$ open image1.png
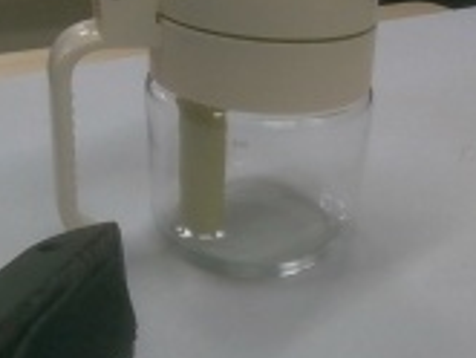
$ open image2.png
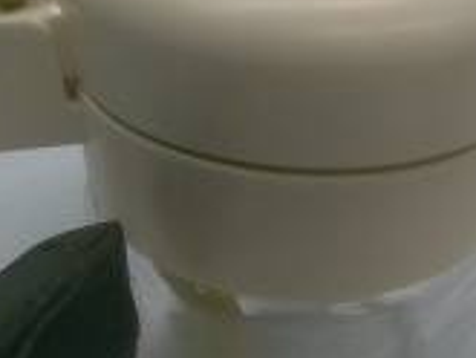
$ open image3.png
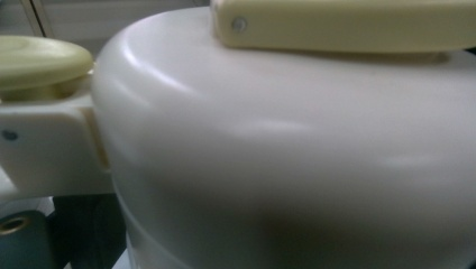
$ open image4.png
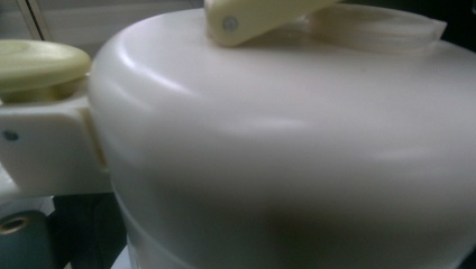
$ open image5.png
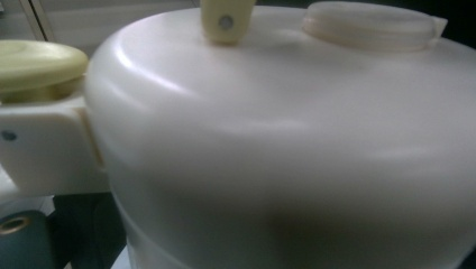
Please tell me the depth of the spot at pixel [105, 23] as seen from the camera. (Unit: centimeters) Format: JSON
{"value_cm": 121.9}

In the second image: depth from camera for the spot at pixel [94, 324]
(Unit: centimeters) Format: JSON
{"value_cm": 8.2}

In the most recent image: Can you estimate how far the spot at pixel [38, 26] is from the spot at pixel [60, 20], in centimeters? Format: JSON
{"value_cm": 8.8}

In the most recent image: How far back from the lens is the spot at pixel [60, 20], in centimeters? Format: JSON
{"value_cm": 110.1}

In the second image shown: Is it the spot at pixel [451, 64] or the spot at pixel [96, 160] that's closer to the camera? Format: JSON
{"value": "spot at pixel [451, 64]"}

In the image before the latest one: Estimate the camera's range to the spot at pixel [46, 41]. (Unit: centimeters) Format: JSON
{"value_cm": 110.1}

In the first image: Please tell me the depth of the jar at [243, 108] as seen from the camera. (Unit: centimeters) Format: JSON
{"value_cm": 20.5}

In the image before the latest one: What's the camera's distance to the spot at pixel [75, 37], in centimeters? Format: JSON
{"value_cm": 116.8}

